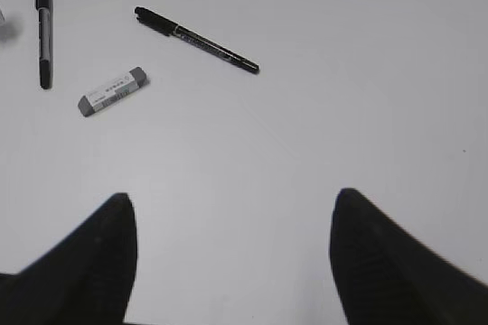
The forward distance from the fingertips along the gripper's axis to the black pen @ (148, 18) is 341 millimeters.
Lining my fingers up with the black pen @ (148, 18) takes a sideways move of 77 millimeters to the left.
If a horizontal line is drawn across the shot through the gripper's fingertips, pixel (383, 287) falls below it.
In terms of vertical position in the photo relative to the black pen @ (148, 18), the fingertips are further down.
